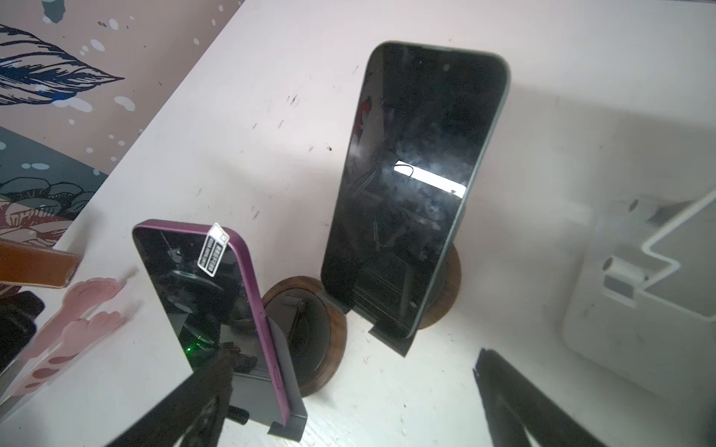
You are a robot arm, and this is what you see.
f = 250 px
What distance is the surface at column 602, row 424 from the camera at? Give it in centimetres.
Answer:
15.8 centimeters
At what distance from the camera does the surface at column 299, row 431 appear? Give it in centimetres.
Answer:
17.7 centimeters
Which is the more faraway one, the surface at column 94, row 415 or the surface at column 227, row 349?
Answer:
the surface at column 94, row 415
